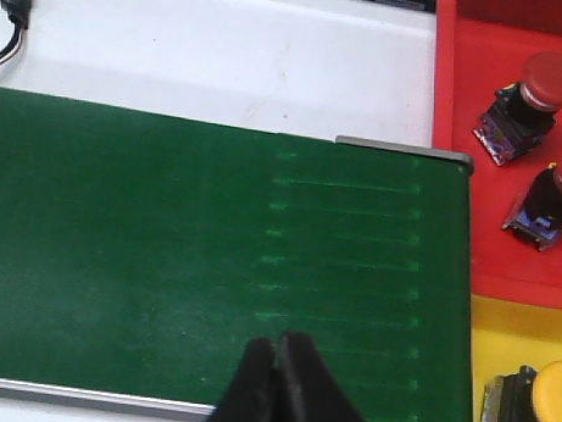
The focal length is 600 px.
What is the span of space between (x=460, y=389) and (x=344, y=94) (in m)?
0.228

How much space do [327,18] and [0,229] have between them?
0.941 feet

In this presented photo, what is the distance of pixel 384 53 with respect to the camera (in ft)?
1.489

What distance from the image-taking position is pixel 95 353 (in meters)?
0.273

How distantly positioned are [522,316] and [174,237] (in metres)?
0.209

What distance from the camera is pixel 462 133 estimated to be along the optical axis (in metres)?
0.426

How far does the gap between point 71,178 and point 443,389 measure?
0.691 feet

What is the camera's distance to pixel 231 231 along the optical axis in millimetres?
305

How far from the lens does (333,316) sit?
11.54 inches

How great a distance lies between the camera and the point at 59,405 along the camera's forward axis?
32.6cm

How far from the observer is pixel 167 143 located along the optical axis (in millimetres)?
321

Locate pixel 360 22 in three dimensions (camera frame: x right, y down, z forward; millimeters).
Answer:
(61, -144, 464)

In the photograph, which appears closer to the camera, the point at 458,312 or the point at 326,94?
the point at 458,312

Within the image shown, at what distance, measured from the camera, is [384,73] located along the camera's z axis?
0.446 m

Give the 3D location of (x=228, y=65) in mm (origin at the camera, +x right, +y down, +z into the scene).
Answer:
(-38, -105, 433)

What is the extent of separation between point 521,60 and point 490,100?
4.8cm

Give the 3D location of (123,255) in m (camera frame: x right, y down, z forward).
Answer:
(-0.077, 0.022, 0.293)

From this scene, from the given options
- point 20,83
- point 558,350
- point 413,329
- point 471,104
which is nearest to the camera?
point 413,329

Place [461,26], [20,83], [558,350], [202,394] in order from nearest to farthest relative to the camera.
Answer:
[202,394], [558,350], [20,83], [461,26]

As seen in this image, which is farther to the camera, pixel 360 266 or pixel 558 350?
pixel 558 350

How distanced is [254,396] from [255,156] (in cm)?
24.3

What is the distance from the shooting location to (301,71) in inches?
17.27
